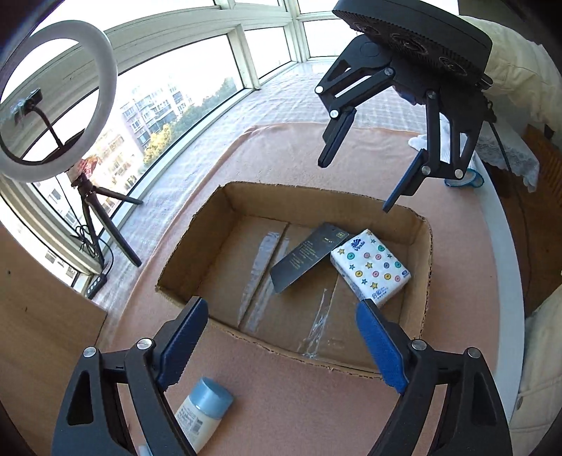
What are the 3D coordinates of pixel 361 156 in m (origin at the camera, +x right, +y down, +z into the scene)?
(0.144, -0.151, 0.355)

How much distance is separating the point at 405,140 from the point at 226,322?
46.2cm

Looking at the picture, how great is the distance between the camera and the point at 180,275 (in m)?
0.241

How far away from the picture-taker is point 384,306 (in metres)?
0.203

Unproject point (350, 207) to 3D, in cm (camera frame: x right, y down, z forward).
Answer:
(7.4, -3.6, 22.5)

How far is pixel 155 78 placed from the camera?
40.0 centimetres

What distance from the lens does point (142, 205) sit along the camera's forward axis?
0.435 m

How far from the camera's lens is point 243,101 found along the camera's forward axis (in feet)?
2.289

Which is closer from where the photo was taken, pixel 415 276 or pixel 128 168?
pixel 415 276

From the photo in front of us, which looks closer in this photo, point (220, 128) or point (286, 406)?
point (286, 406)

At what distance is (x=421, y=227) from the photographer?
194 mm

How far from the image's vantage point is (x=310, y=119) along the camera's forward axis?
48.1 cm

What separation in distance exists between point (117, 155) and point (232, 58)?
62.1 cm

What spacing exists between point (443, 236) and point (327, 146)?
0.213 metres

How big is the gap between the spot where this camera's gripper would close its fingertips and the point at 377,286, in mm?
110

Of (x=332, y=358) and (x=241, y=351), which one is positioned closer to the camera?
(x=332, y=358)

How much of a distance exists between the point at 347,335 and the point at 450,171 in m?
0.178

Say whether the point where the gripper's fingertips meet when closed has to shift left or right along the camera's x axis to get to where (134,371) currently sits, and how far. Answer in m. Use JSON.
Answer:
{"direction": "left", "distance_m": 0.049}

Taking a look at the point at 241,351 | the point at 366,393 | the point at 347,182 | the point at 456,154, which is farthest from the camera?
the point at 347,182

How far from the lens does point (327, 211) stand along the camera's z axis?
9.60 inches

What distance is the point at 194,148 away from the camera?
0.534 meters

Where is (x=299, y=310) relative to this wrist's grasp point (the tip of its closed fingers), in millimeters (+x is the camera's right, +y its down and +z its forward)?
(19, 42, 96)

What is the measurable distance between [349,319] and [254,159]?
1.134 feet

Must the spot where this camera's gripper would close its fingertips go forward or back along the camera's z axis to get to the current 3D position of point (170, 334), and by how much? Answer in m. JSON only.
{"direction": "back", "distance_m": 0.059}

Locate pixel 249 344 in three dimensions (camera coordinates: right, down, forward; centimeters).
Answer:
(-3.6, 11.5, 21.5)

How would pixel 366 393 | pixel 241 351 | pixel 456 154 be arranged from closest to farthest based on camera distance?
pixel 456 154
pixel 366 393
pixel 241 351

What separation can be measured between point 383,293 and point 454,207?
0.210m
